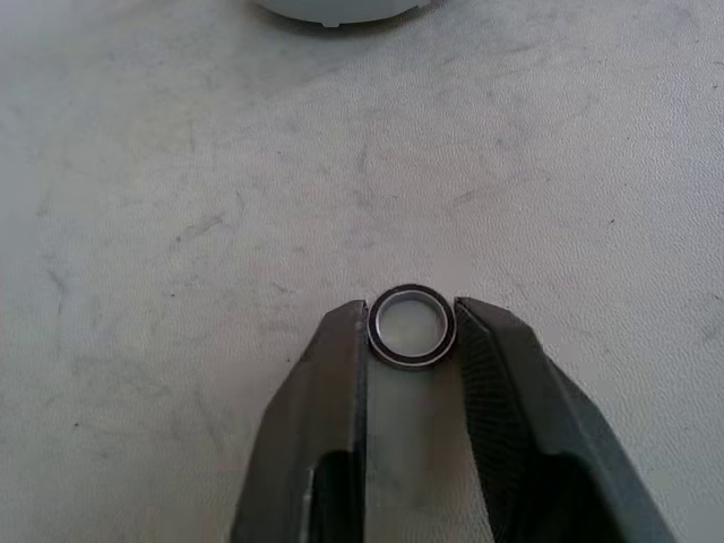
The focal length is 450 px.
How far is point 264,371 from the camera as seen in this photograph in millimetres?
100

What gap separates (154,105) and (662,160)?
156 millimetres

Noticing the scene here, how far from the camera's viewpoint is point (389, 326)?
0.339ft

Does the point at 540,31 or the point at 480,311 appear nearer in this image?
the point at 480,311

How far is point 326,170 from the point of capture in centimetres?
12.8

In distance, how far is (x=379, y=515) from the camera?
0.09m

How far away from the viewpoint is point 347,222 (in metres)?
0.12

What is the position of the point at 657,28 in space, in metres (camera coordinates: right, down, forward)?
(0.099, -0.083, 0.148)

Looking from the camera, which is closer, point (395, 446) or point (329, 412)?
point (329, 412)

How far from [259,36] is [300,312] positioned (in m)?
0.11

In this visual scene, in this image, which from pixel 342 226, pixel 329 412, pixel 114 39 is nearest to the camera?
pixel 329 412

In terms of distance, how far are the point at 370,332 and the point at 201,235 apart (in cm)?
5.4

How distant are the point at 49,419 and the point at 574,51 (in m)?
0.18

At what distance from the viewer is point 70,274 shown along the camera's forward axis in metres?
0.12

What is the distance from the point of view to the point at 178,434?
0.09m

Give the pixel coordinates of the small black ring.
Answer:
[414,327]

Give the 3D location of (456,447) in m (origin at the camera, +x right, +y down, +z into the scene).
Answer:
(0.019, 0.035, 0.089)

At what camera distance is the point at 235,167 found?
0.13m
